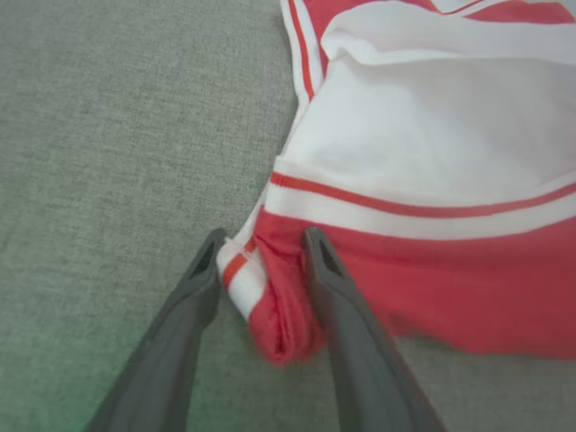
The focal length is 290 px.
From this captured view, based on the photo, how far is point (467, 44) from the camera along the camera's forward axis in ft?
0.566

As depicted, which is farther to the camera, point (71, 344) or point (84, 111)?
point (84, 111)

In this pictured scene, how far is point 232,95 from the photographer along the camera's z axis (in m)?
0.125

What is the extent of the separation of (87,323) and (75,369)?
0.52 inches

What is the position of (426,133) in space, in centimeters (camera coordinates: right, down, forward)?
(6.7, -4.0, 14.8)

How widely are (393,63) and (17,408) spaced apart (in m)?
0.206

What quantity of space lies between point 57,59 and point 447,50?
0.629 ft

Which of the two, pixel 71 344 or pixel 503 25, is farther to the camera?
pixel 503 25

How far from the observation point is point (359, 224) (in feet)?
0.381

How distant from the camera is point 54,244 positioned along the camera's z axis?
85 millimetres

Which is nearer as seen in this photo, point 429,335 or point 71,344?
point 71,344

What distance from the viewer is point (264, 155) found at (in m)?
0.117

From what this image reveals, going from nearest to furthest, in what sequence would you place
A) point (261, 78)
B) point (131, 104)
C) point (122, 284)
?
point (122, 284) → point (131, 104) → point (261, 78)

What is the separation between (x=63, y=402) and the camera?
0.238 ft

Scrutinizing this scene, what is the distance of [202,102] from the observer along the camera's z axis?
0.119 metres

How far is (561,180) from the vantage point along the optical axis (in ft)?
0.483

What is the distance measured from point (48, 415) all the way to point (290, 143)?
4.78 inches

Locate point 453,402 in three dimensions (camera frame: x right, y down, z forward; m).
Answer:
(0.060, 0.067, 0.104)

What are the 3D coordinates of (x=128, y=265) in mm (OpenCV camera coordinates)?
(-52, 16, 89)

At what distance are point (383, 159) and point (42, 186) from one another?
5.26 inches

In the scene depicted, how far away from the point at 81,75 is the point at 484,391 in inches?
7.84

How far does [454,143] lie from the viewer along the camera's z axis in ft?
0.491

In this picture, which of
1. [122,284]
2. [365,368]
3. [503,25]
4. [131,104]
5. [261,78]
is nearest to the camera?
[365,368]
